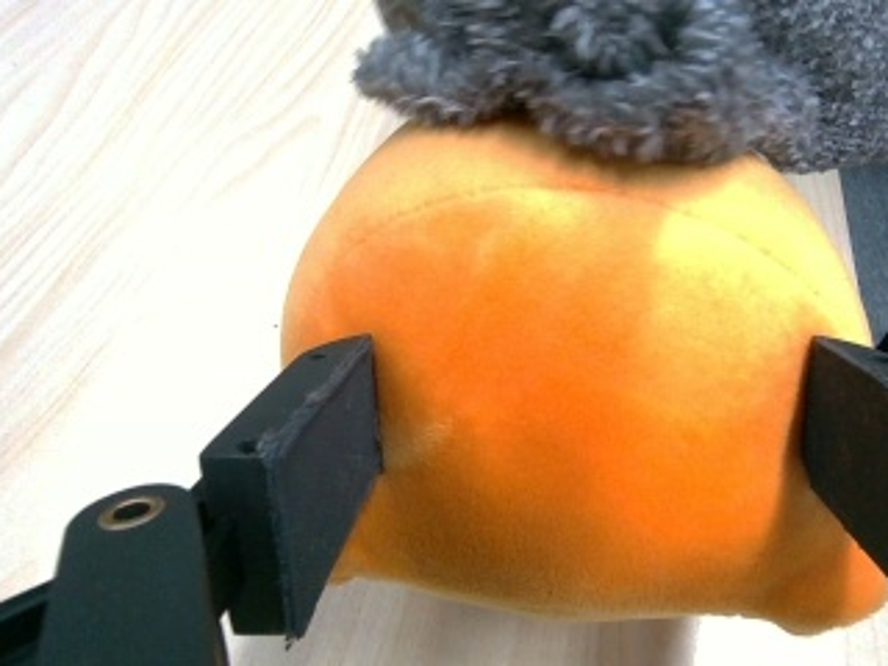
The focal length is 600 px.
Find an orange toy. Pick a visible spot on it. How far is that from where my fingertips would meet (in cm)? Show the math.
Where the fingertips would meet: pixel (586, 373), depth ≈ 11.4 cm
Orange toy: pixel (589, 298), depth ≈ 8.6 cm
Ahead = object depth - fingertip depth = 8.6 - 11.4 = -2.8 cm
Right of the fingertips ≈ -0.2 cm
Down from the fingertips ≈ -1.2 cm
Straight-line distance = √(ahead² + right² + down²) = √((-2.8)² + (-0.2)² + (-1.2)²) = 3.1 cm
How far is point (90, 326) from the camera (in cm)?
20.3
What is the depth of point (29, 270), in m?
0.215
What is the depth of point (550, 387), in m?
0.088
